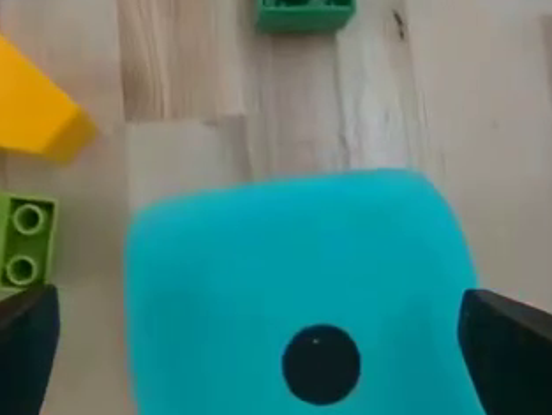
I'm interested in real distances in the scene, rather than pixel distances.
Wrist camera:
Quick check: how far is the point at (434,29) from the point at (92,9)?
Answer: About 12.5 centimeters
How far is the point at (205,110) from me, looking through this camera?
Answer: About 20.5 centimeters
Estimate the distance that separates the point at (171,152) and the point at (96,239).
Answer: About 4.1 centimeters
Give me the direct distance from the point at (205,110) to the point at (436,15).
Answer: About 9.2 centimeters
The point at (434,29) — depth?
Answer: About 21.7 centimeters
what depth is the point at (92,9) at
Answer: About 20.2 centimeters
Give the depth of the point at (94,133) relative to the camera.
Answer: About 19.7 centimeters
